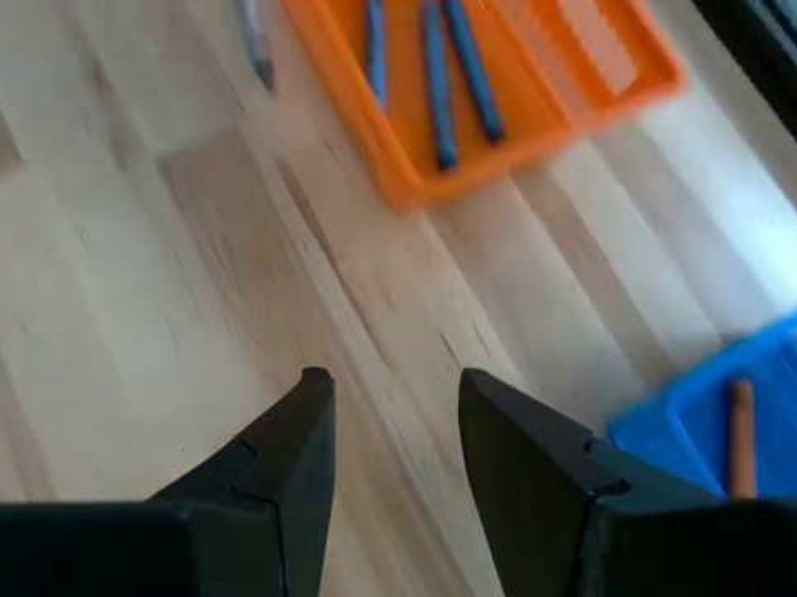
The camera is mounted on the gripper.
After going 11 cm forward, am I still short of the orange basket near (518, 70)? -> Yep
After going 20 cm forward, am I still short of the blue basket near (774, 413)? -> Nope
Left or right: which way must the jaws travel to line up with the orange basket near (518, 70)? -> Right
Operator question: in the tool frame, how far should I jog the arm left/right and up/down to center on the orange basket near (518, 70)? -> Right by 6.4 cm, up by 6.7 cm
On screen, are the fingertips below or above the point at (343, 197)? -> Below
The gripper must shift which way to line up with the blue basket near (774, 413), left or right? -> Right
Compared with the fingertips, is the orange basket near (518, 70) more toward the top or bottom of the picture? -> Top
